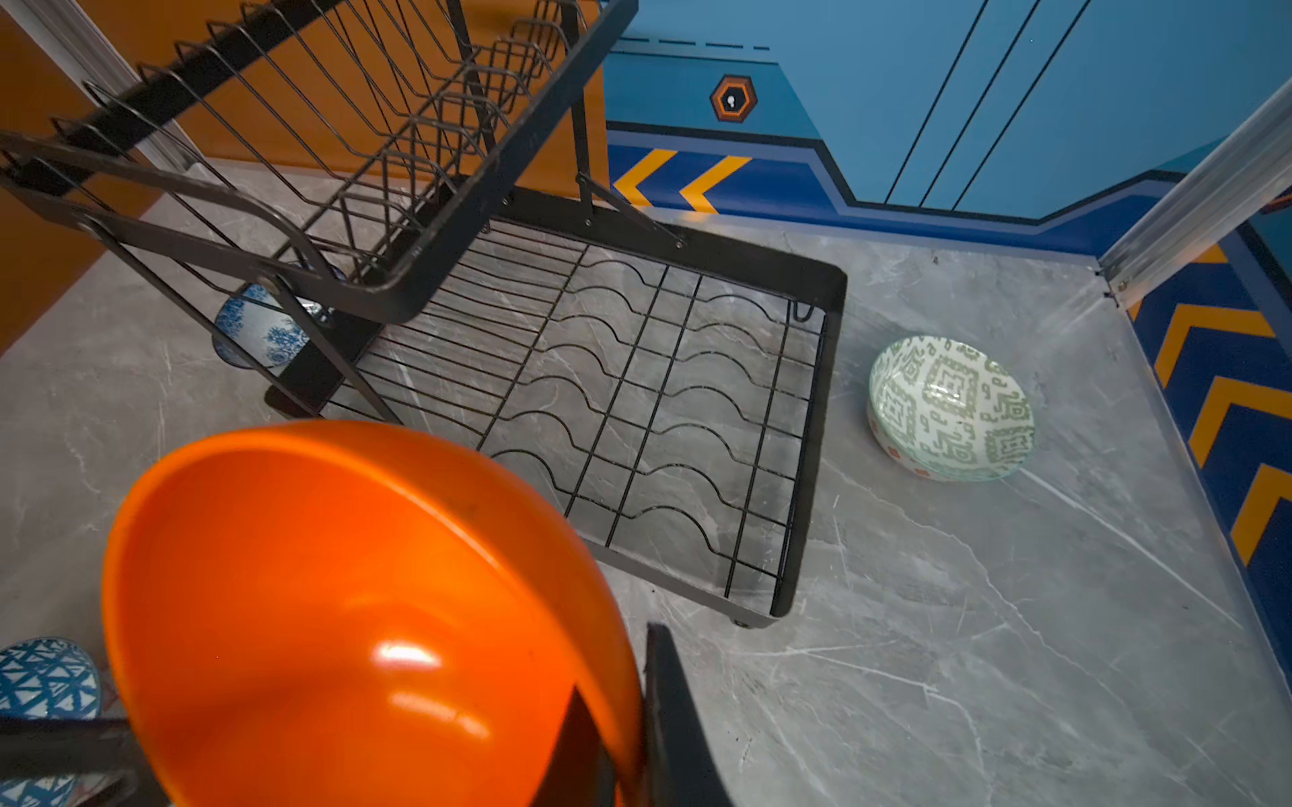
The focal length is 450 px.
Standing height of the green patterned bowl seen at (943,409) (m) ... 0.05
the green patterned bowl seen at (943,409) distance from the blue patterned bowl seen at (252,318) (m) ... 0.64
